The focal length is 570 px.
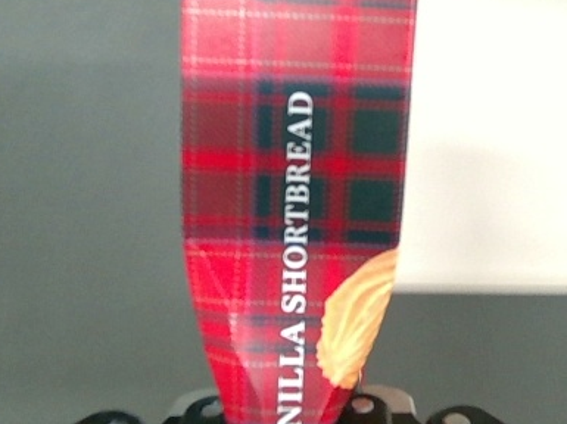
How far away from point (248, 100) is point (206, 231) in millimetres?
22

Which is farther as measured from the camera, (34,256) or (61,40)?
(34,256)

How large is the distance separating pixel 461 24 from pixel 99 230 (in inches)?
11.21

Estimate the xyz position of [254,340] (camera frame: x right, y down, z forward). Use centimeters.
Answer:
(-0.5, 2.1, 9.8)

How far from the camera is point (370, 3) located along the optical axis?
8.5 cm

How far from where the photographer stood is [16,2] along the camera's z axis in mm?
363

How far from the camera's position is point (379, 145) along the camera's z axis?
90mm

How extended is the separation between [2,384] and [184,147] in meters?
0.42

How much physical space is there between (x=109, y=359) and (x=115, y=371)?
10 millimetres

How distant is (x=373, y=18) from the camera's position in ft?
0.28

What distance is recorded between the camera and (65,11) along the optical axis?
36.5cm

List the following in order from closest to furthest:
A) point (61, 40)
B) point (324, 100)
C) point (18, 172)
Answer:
point (324, 100)
point (61, 40)
point (18, 172)

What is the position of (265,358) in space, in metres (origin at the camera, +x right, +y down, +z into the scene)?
(-0.003, 0.024, 0.099)

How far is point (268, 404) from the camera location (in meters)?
0.10

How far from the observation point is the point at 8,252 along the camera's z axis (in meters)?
0.41

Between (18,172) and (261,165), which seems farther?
(18,172)

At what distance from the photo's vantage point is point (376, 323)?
99 mm

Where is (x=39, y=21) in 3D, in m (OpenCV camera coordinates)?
(-0.153, -0.120, 0.367)

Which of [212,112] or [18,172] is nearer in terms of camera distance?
[212,112]

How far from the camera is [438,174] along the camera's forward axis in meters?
0.40

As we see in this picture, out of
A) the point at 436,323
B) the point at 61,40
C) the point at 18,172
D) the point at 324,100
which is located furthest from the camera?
the point at 436,323

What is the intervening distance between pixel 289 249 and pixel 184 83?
31 millimetres

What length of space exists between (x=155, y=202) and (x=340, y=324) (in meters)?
0.32
